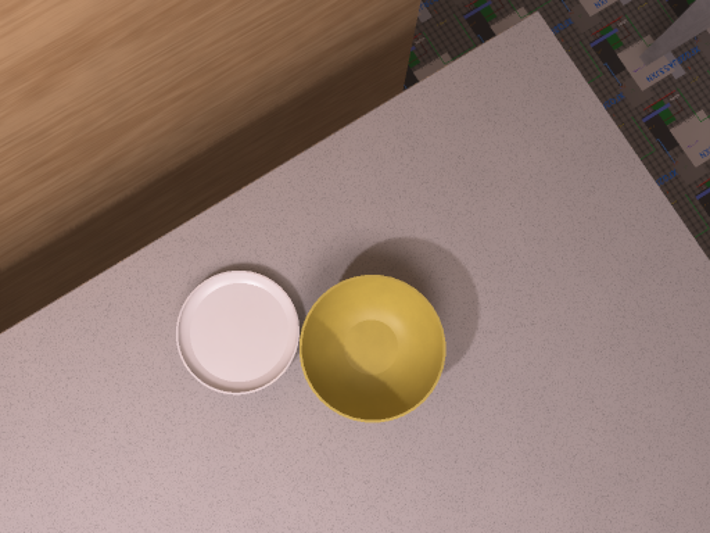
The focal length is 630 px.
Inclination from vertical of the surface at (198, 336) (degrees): 90
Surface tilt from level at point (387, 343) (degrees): 0
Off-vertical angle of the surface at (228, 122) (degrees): 0
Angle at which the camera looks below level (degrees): 84
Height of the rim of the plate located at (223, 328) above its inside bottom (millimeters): 11
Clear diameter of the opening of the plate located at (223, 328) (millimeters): 151
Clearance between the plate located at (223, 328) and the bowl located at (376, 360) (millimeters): 25
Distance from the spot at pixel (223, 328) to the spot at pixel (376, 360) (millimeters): 199
